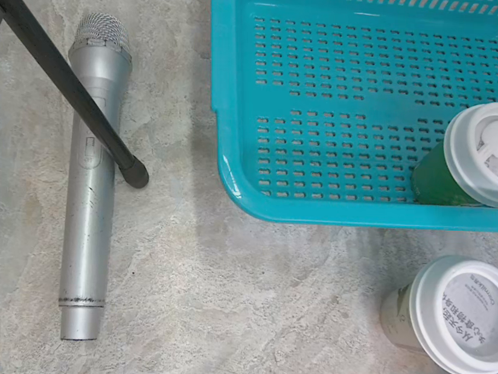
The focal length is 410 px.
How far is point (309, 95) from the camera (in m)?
0.366
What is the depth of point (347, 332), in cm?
31.3
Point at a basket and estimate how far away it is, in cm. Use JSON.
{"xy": [229, 72], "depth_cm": 24.5}
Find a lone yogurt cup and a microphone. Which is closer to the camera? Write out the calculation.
Lone yogurt cup: pixel (468, 315), depth: about 25.8 cm
Microphone: pixel (90, 170), depth: about 29.1 cm
Compare the depths: 25.8 < 29.1
Closer: lone yogurt cup
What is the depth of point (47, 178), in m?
0.318
